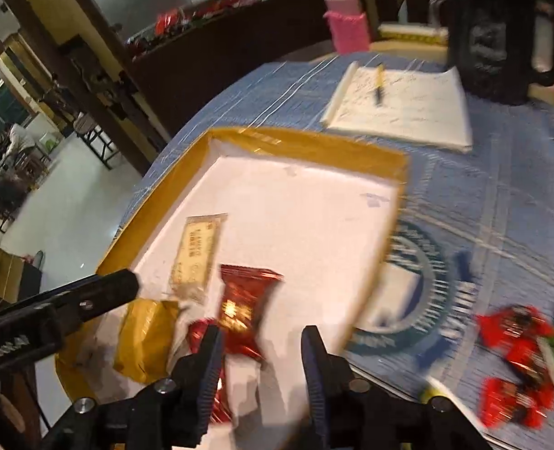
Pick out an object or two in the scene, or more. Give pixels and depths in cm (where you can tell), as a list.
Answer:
- pen (379,85): 35.1 cm
- pink-sleeved bottle (347,26): 46.4 cm
- black jug (497,31)
- gold packet (145,340): 18.6 cm
- pale wafer packet (199,249): 24.9 cm

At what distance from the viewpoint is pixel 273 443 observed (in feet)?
0.477

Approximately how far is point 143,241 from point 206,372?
230 millimetres

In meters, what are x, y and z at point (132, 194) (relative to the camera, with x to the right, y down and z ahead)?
(-1.011, -0.237, 1.780)

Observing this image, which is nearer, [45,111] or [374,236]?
[374,236]

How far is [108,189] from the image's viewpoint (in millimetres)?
1967

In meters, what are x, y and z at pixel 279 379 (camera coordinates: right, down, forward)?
(0.003, 0.106, 0.173)

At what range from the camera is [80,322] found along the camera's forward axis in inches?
4.04

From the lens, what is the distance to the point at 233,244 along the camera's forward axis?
25.4cm

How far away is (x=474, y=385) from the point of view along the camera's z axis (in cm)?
13.3

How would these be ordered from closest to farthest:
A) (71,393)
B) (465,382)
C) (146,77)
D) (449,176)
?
1. (465,382)
2. (71,393)
3. (449,176)
4. (146,77)

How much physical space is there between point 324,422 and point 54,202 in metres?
3.330

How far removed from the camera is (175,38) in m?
0.947

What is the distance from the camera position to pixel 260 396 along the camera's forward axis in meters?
0.169

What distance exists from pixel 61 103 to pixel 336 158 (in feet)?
8.700

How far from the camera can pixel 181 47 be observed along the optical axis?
98.1 centimetres

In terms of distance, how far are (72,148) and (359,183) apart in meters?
4.366

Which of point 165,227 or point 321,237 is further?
point 165,227
